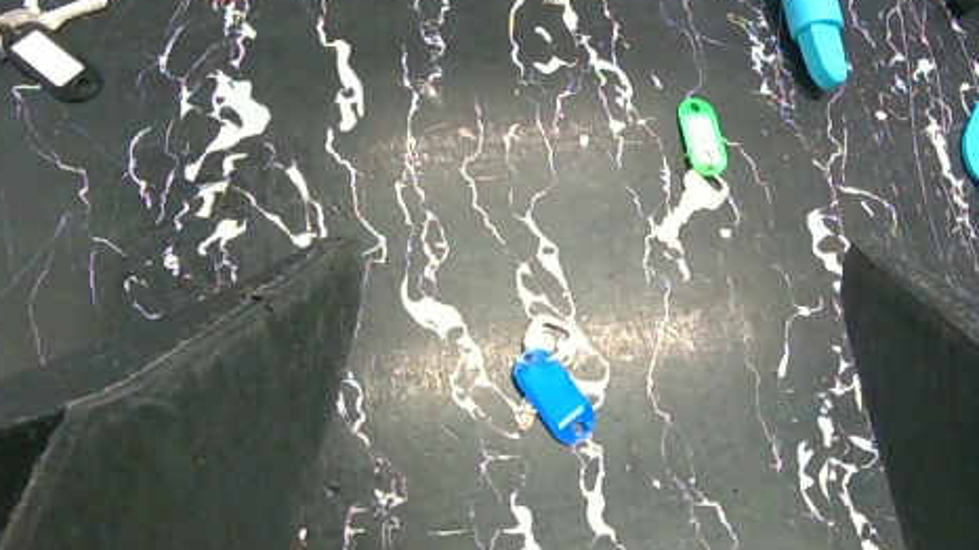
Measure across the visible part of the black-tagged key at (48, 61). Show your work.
True span ≈ 4.6 cm
Opposite edges: (15, 36), (91, 95)
Span in the image = √((91 - 15)² + (95 - 36)²) = 96 px
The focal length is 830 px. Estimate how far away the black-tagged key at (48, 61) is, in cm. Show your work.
Distance = focal length · true span / span in the image = 830 · 4.6 / 96 = 39.8 cm
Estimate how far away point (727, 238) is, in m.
0.442
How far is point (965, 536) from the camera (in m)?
0.099
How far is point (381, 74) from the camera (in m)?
0.430
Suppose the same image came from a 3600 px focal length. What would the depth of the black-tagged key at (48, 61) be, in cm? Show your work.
Distance = focal length · true span / span in the image = 3600 · 4.6 / 96 = 172.5 cm
